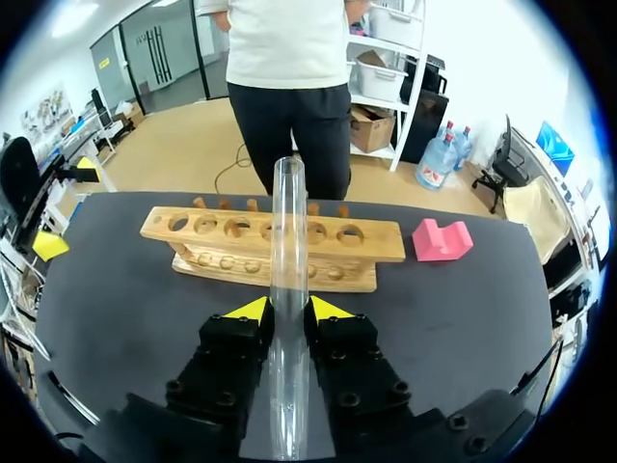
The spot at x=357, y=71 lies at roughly 979 millimeters from the camera.
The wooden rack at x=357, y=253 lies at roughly 143 millimeters from the camera.
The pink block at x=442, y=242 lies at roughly 204 millimeters from the camera.
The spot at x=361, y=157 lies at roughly 1568 millimeters from the camera.
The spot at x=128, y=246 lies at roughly 240 millimeters from the camera.
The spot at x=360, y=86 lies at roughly 1041 millimeters from the camera.
